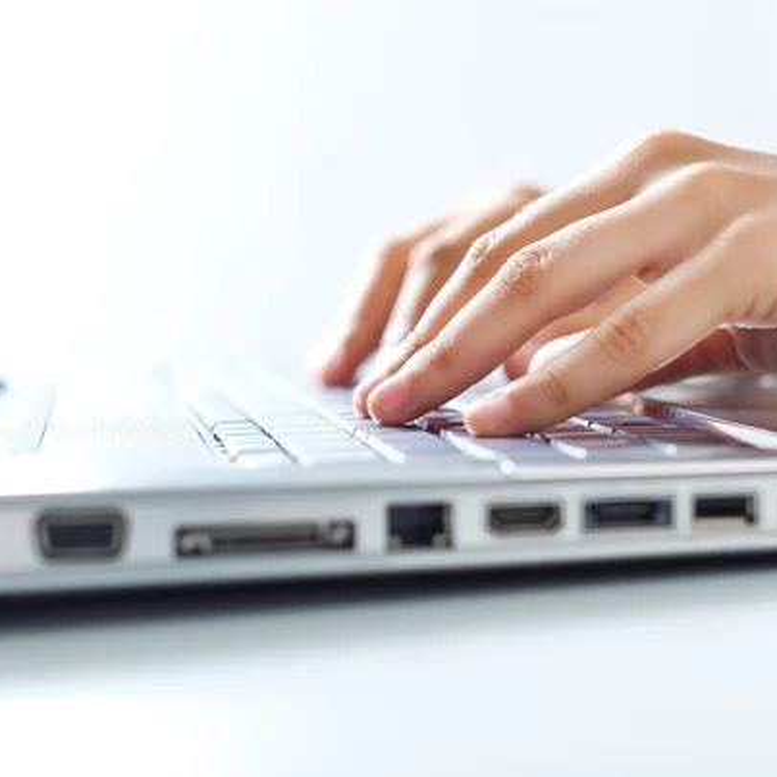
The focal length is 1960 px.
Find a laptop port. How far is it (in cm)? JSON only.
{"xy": [265, 538], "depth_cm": 41.4}
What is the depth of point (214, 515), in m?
0.406
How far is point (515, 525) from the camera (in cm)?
42.6
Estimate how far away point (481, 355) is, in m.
0.503
